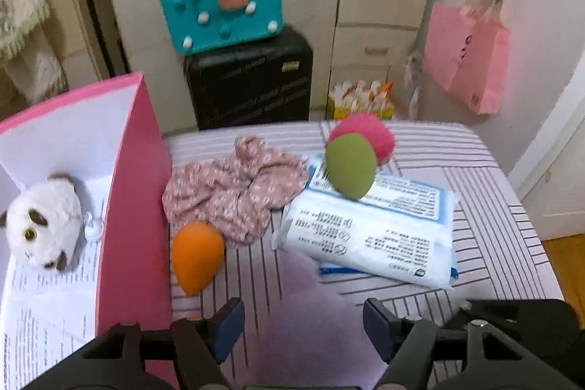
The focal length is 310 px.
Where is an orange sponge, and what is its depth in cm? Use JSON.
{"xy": [197, 262], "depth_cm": 20.7}
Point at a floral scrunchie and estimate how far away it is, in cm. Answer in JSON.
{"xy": [236, 189], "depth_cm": 23.8}
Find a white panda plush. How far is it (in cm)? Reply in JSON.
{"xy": [44, 222], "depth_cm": 17.8}
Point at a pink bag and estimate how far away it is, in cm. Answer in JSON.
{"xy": [467, 67], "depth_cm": 66.7}
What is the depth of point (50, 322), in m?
0.191
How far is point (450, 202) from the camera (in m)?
0.237
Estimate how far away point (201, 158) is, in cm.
29.6
